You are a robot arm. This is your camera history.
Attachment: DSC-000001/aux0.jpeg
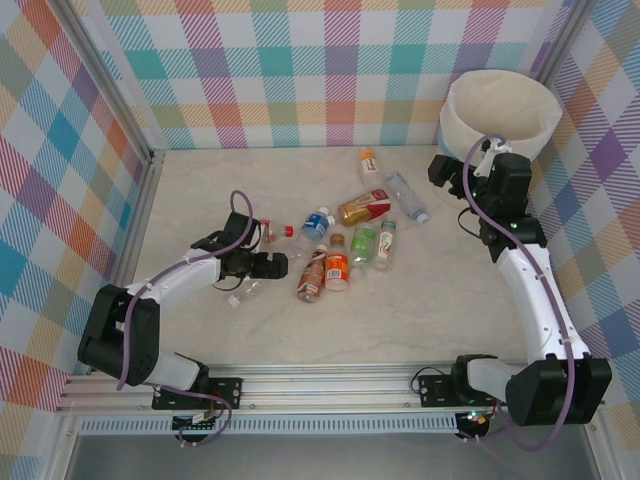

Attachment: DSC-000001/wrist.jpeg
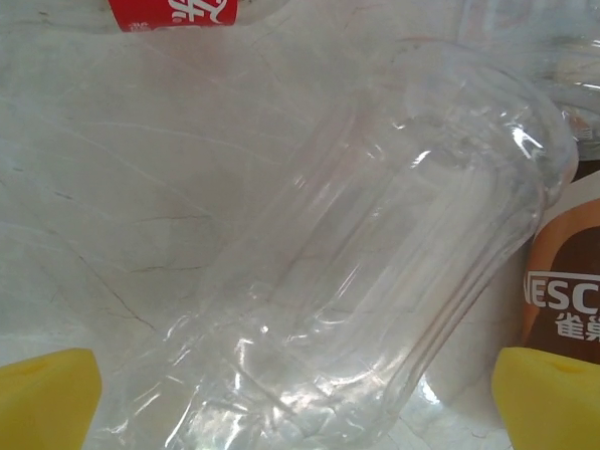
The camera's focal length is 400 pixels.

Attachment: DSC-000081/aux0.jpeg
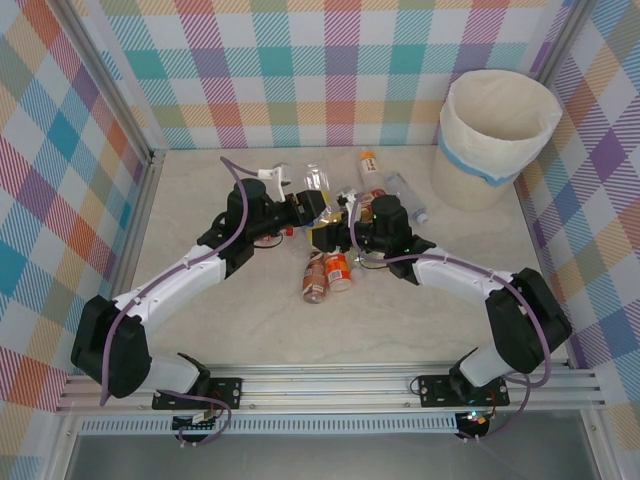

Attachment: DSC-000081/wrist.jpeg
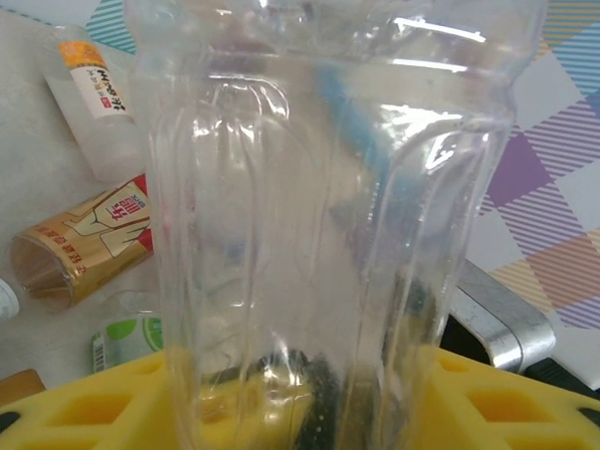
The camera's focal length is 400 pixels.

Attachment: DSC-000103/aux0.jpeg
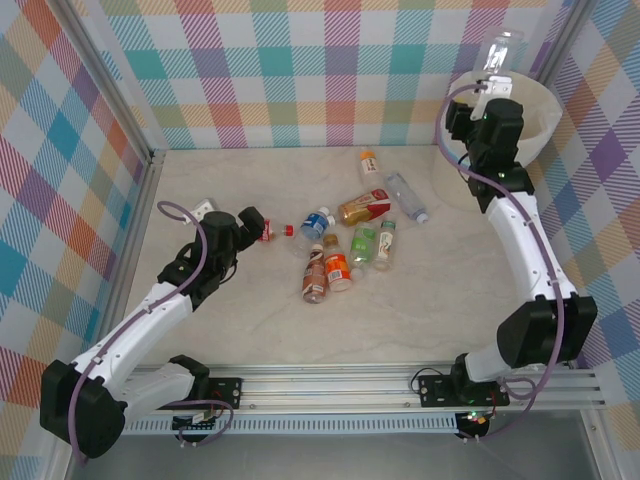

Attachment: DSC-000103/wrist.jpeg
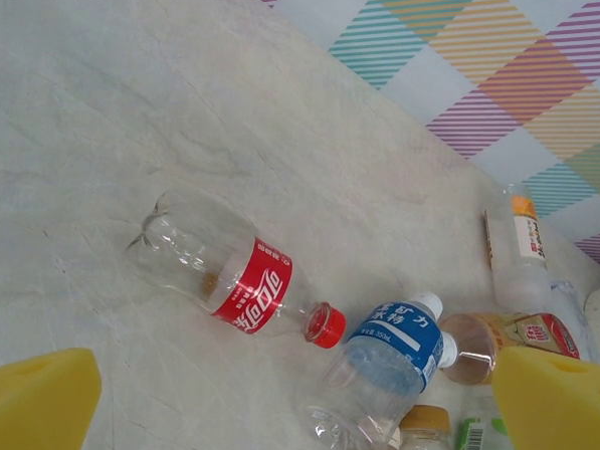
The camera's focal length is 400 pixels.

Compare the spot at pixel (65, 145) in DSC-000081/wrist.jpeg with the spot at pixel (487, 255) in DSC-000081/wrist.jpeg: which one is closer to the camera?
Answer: spot at pixel (65, 145) in DSC-000081/wrist.jpeg
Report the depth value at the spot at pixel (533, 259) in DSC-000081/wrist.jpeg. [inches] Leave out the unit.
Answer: 24.2
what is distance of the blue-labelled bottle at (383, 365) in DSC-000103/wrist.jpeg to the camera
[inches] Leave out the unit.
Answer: 11.4
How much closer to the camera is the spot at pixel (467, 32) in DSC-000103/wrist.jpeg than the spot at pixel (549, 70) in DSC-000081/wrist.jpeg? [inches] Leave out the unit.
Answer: 5.5
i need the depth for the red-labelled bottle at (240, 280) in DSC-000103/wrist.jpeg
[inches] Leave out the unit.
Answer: 9.6
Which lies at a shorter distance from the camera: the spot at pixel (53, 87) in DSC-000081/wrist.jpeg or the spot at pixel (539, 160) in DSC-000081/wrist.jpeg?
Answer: spot at pixel (53, 87) in DSC-000081/wrist.jpeg
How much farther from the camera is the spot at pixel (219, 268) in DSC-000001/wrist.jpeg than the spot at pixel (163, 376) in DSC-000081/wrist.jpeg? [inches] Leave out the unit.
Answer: 2.5
